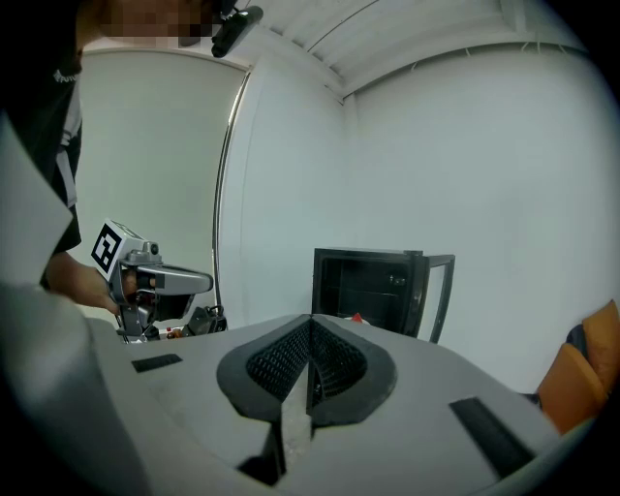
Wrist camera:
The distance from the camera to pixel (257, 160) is 770 millimeters.
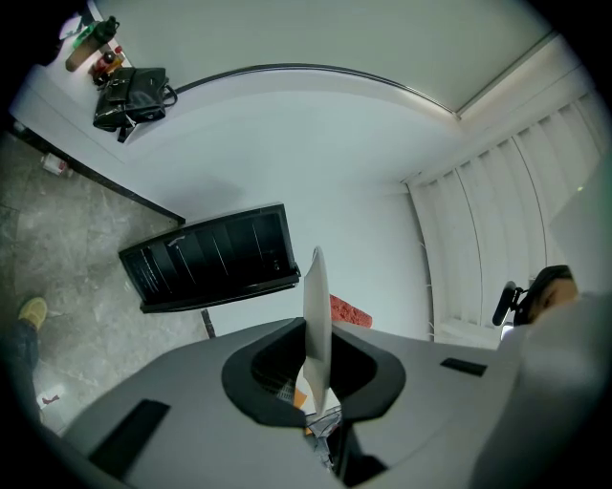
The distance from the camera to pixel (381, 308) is 1492 millimeters.
